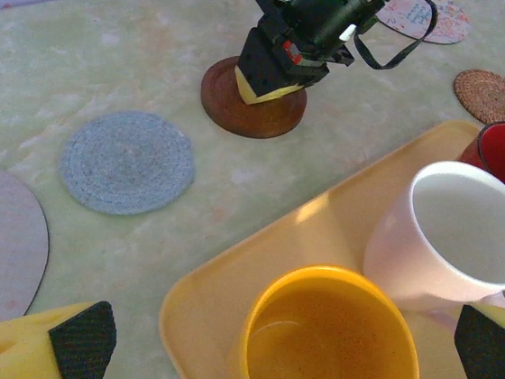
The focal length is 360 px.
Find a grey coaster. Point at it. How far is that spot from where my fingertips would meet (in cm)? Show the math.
Where the fingertips would meet: pixel (283, 299), depth ≈ 9.5 cm
Grey coaster: pixel (126, 160), depth ≈ 29.6 cm
Ahead = object depth - fingertip depth = 29.6 - 9.5 = 20.1 cm
Right of the fingertips ≈ -12.9 cm
Down from the fingertips ≈ -5.3 cm
Distance = sqrt(ahead^2 + right^2 + down^2) = sqrt(20.1^2 + (-12.9)^2 + (-5.3)^2) = 24.5 cm
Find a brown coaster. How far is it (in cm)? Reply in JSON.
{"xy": [225, 107], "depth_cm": 33.8}
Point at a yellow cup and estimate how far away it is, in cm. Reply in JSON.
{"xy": [329, 346], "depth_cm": 23.6}
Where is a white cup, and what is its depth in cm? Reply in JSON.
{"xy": [460, 234], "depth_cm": 25.1}
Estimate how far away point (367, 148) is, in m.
0.363
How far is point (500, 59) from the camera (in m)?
0.511
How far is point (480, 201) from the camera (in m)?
0.232
